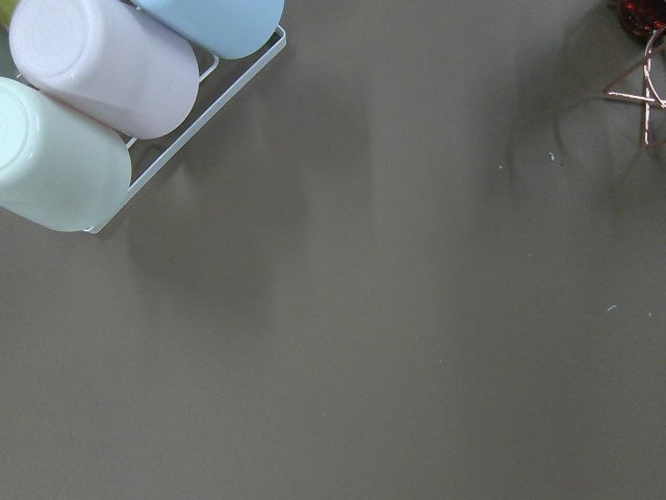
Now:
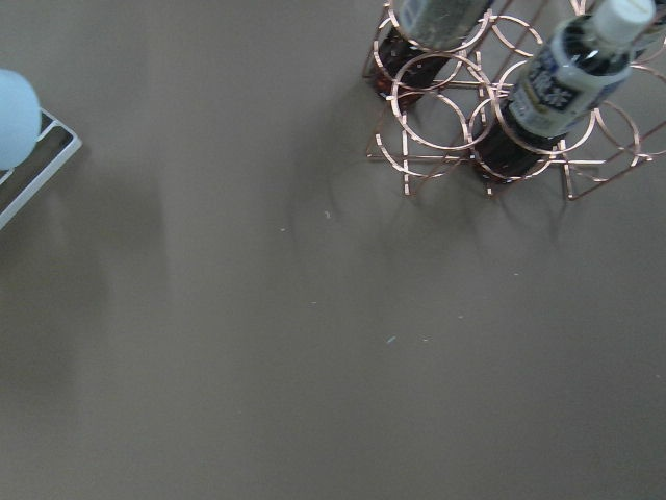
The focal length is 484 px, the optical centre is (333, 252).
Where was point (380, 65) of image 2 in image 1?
out of view
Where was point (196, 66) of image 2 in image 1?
out of view
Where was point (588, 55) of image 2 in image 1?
out of view
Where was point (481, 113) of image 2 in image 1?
out of view
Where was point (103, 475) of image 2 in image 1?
[290, 407]
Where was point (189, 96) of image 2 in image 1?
[408, 1]
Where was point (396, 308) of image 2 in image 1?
[620, 273]
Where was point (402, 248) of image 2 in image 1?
[633, 205]
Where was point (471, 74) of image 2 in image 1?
out of view
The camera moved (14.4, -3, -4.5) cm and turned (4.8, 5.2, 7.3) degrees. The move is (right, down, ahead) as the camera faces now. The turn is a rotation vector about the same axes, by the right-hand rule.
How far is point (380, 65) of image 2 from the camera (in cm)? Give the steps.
Match in image 1: out of view, so can't triangulate
Depth ≈ 46.0 cm
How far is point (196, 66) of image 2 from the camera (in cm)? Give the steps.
Match in image 1: out of view, so can't triangulate
Depth ≈ 49.5 cm
